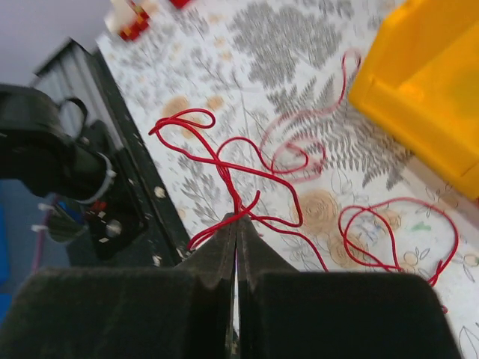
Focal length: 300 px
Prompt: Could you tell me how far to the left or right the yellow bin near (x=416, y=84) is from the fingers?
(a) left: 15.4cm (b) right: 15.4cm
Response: (b) right: 15.4cm

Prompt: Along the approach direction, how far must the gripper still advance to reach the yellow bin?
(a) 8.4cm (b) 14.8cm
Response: (b) 14.8cm

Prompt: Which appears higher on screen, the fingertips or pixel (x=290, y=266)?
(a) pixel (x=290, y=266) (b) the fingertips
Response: (b) the fingertips

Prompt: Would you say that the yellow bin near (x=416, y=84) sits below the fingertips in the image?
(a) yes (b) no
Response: (b) no

